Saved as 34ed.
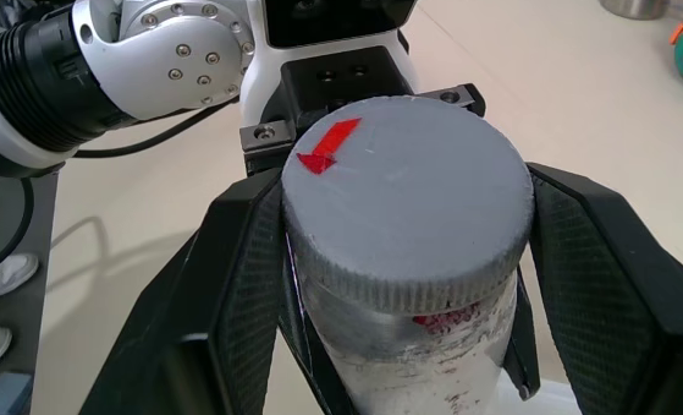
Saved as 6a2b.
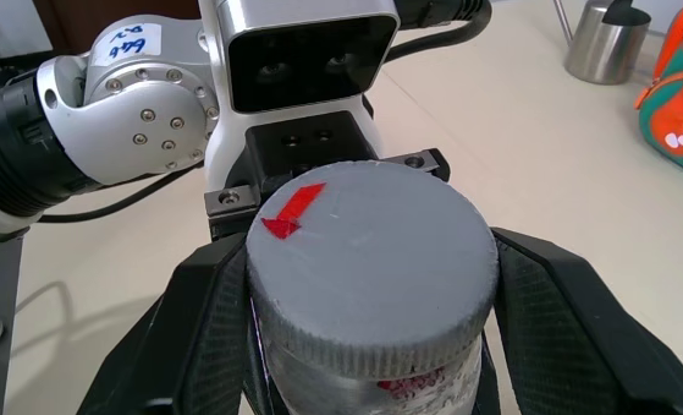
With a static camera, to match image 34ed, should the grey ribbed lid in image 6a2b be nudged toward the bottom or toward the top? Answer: toward the top
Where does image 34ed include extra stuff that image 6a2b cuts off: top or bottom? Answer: bottom
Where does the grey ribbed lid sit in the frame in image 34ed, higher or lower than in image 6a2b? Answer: higher
